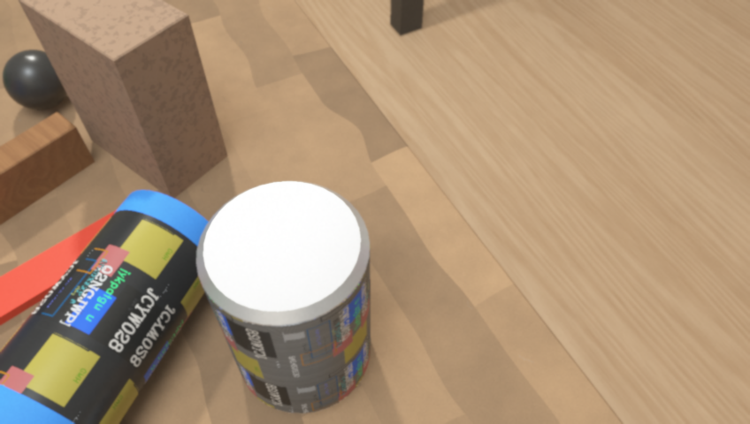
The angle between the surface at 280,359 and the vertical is 0 deg.
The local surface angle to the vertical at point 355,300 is 0 deg.
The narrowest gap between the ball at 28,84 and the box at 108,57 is 0.038 m.
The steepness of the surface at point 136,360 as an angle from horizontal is 73 deg.
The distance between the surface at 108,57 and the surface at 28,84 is 0.154 m.
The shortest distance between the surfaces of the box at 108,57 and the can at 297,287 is 0.108 m.
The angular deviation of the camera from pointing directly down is 37 deg.
